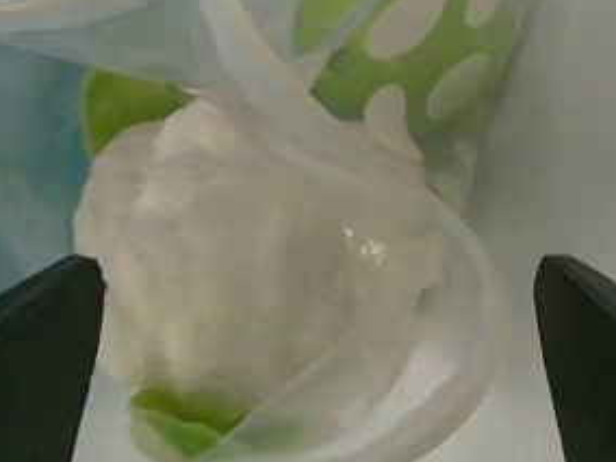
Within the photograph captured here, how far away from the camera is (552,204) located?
1.053 feet

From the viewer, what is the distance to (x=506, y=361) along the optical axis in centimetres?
32.7

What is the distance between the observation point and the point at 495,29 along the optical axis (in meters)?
0.328

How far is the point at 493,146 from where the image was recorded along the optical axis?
0.339 metres

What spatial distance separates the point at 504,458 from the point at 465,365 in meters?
0.037

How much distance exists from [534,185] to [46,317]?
9.50 inches

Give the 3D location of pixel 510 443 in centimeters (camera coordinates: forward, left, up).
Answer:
(32.4, -7.6, -7.9)

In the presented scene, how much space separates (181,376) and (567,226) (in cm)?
17.1

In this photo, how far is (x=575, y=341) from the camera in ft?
0.429

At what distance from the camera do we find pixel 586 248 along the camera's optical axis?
12.24 inches

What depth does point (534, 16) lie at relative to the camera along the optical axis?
0.332 meters

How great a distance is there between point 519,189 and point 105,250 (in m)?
0.177

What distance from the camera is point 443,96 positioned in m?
0.316

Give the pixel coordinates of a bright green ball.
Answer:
(404,20)

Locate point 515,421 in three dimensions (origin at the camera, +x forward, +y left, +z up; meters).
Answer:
(0.324, -0.078, -0.071)
